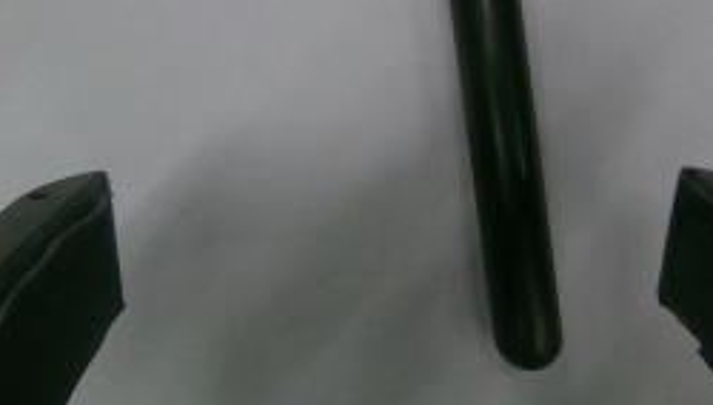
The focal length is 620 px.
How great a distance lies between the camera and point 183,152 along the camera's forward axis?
0.382ft

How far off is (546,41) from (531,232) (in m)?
0.035

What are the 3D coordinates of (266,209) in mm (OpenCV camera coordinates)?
(-17, 1, 118)

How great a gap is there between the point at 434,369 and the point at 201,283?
0.048 m

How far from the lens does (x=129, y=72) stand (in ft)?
0.374

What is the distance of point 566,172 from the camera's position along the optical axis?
0.117 m

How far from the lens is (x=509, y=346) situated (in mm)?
112

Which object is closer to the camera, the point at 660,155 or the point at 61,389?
the point at 61,389

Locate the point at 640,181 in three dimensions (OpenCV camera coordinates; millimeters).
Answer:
(53, -4, 117)

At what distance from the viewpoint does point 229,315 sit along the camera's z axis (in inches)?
4.78

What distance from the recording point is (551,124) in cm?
11.5

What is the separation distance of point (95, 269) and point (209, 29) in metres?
0.052

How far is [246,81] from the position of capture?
0.114 meters

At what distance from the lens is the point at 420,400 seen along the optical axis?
0.406ft

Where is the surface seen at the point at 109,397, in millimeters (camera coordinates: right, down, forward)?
(-49, 39, 124)

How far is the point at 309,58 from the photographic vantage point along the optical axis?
0.114 meters

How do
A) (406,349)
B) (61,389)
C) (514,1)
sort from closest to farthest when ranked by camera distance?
1. (61,389)
2. (514,1)
3. (406,349)

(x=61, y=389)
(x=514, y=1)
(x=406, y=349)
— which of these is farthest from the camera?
(x=406, y=349)

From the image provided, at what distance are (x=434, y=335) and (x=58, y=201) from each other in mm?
73

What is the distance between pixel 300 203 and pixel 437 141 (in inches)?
1.12

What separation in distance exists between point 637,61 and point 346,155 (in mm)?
56

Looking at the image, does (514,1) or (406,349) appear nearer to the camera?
(514,1)

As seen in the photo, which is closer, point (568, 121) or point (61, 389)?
point (61, 389)
